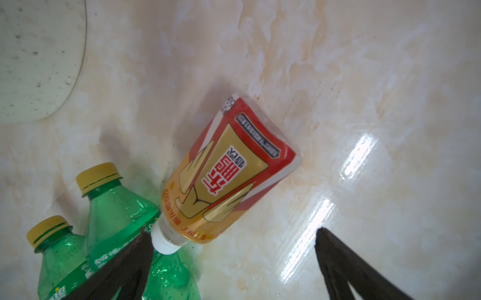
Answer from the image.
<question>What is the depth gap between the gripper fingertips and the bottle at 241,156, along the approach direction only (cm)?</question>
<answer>2.6 centimetres.</answer>
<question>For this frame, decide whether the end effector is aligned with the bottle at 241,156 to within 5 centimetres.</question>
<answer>Yep</answer>
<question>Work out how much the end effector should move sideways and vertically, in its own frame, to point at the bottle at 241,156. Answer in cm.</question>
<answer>0.6 centimetres to the right and 3.4 centimetres up.</answer>
